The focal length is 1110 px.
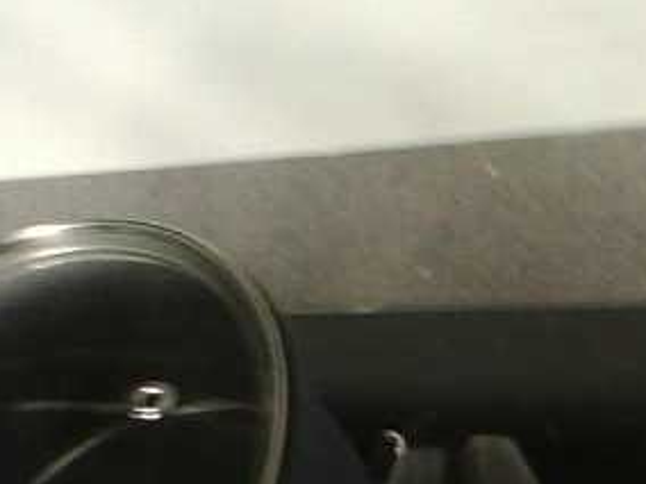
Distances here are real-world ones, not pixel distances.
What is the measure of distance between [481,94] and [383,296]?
110mm

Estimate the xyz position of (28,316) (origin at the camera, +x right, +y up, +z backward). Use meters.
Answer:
(-0.085, -0.022, -0.340)

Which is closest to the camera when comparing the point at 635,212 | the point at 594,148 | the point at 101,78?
the point at 635,212

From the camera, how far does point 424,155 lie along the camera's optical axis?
0.55 meters

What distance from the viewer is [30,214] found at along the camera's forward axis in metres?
0.64

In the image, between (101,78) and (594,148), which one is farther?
(101,78)

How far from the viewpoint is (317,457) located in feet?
0.96

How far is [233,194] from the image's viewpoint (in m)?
0.59

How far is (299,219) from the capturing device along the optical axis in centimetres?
55.6

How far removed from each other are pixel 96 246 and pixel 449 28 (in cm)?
21.7

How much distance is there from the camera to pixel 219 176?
1.981ft

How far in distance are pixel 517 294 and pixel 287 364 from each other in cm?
20.4

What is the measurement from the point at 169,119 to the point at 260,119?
0.161 ft

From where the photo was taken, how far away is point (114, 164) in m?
0.63

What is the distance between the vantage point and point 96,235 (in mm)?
355

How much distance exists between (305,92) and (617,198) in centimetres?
16.5

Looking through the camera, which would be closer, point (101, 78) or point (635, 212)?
point (635, 212)

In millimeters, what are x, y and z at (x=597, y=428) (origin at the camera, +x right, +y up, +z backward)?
(100, -69, -402)

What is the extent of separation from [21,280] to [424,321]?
178mm

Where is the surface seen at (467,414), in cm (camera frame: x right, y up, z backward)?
(5.6, -6.7, -43.0)

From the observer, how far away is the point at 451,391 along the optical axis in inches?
17.33

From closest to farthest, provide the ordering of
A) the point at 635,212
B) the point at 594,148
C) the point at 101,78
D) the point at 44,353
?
the point at 44,353, the point at 635,212, the point at 594,148, the point at 101,78
